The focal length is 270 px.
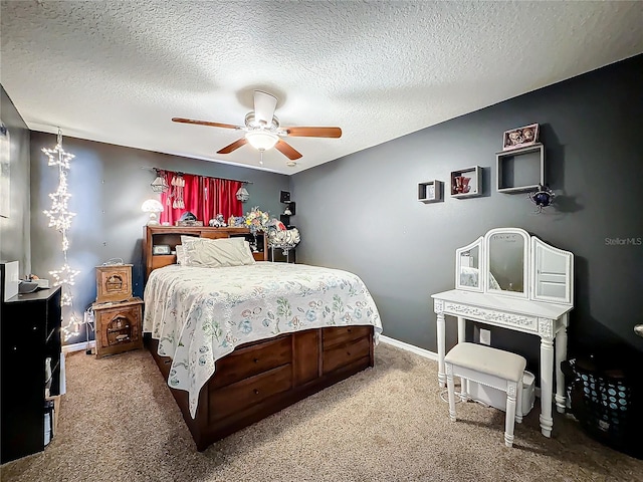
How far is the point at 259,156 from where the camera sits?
13.2 feet

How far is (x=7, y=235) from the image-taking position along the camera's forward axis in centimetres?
212

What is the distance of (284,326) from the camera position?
2.06 m

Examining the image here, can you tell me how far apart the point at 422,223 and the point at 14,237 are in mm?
3827

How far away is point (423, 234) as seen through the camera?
304 centimetres

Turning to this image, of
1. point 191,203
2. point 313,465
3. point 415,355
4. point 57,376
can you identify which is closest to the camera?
point 313,465

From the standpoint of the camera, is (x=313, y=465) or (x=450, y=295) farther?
(x=450, y=295)

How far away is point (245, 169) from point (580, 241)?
4264 mm

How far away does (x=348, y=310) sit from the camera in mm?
2473

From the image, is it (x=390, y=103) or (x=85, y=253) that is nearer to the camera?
(x=390, y=103)

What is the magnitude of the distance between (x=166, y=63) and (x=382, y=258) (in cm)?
287

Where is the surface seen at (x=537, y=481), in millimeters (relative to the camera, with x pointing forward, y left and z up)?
(1439, -1146, -1279)

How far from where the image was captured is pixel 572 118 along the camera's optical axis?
82.0 inches

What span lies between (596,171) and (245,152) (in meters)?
3.66

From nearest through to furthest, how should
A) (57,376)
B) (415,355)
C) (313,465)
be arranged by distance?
(313,465), (57,376), (415,355)

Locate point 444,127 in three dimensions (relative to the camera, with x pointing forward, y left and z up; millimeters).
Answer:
(2836, -1289, 1195)

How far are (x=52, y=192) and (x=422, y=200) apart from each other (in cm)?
412

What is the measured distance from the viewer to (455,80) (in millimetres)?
2094

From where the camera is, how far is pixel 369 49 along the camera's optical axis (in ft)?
5.74

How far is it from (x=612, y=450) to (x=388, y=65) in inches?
112

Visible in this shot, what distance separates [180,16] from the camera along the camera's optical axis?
1.47 metres

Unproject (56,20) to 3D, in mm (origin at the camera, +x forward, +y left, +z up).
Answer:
(1487, 1454, 1212)

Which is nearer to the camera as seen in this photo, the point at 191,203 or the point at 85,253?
the point at 85,253
